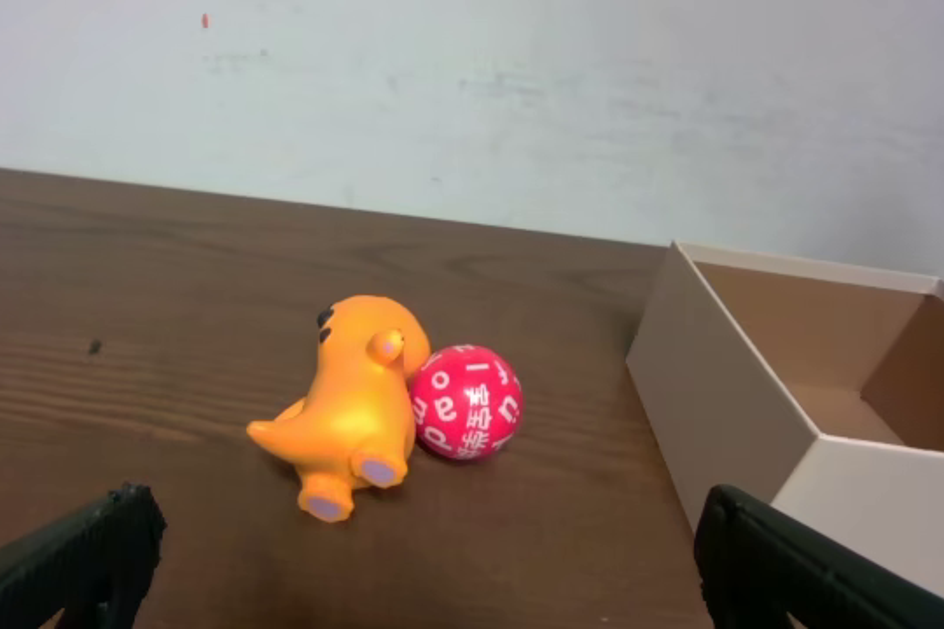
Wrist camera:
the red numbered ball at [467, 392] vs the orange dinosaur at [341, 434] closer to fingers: The orange dinosaur
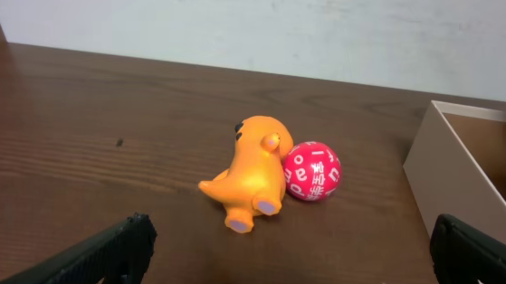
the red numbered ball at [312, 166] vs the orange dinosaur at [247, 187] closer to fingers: The orange dinosaur
